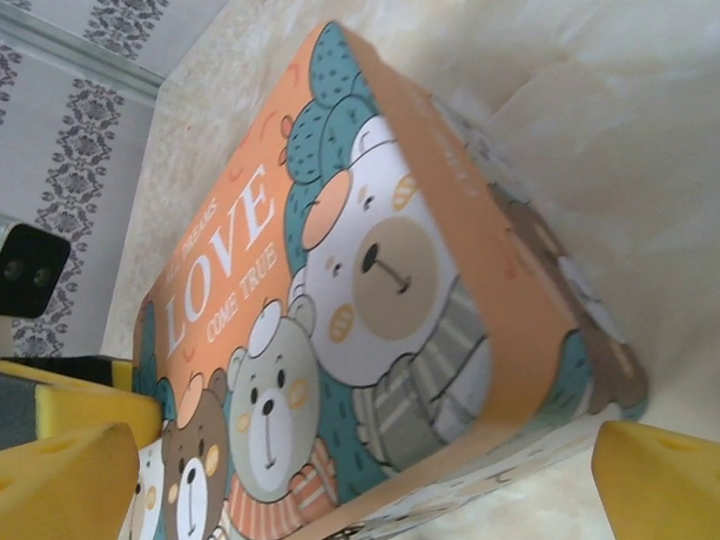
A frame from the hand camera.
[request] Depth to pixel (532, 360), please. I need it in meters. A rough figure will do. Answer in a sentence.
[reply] The distance between the lens and pixel (532, 360) is 0.08 m.
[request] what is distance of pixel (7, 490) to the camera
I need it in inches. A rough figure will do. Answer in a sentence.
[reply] From where the picture was taken, pixel (7, 490) is about 3 in away.
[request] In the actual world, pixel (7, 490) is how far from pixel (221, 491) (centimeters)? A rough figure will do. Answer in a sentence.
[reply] Pixel (221, 491) lies at a distance from pixel (7, 490) of about 6 cm.
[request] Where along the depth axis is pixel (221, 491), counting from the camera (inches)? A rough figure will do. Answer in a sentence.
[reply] Measured from the camera, pixel (221, 491) is 5 in away.
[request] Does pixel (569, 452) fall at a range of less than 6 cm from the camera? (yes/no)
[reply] No
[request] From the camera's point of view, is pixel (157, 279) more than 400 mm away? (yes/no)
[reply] No
